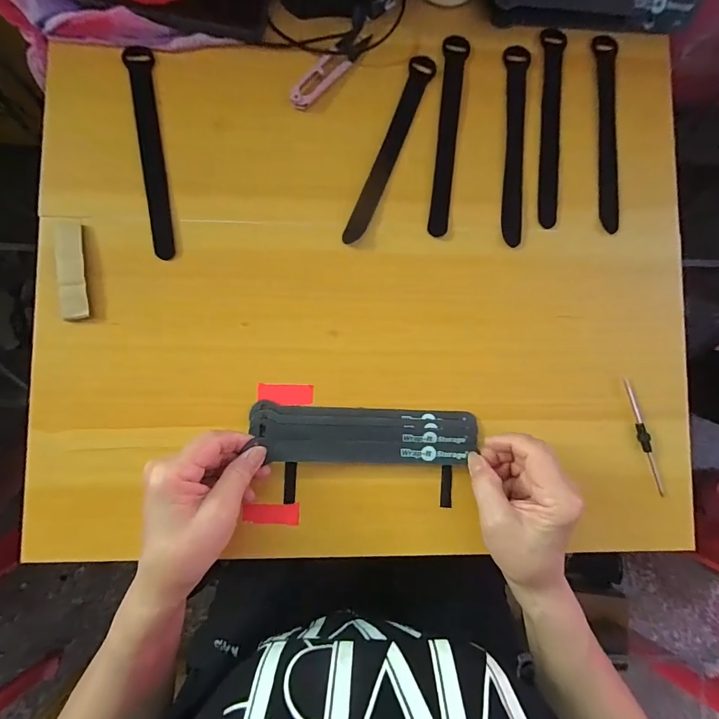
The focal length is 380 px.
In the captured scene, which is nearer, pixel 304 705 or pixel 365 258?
pixel 304 705

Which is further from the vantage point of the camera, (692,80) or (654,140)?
(692,80)

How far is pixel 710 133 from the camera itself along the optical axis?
2.622 ft

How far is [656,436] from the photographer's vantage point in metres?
0.36

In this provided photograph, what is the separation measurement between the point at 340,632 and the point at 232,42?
1.746 ft

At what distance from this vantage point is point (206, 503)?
0.27 metres

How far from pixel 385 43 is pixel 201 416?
15.23 inches

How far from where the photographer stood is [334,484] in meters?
0.35

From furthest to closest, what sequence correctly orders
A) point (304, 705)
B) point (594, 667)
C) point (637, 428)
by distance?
point (637, 428)
point (594, 667)
point (304, 705)

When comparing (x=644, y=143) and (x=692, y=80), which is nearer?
(x=644, y=143)

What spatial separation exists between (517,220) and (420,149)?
0.11 meters

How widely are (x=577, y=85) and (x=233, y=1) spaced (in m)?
0.40

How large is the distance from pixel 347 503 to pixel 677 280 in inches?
14.78

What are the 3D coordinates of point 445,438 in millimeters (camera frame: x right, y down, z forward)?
(76, 70, 341)

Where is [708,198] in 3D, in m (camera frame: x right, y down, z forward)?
(0.751, -0.348, 0.828)

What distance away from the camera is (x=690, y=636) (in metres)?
0.94

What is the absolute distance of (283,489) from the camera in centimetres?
33.6

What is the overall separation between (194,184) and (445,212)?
9.09 inches

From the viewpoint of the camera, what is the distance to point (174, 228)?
13.51 inches

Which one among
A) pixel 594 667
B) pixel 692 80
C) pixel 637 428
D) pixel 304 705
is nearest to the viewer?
pixel 304 705

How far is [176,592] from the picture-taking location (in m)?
0.27

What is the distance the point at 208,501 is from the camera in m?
0.27

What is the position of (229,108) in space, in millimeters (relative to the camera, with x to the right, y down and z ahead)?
(-121, -234, 357)
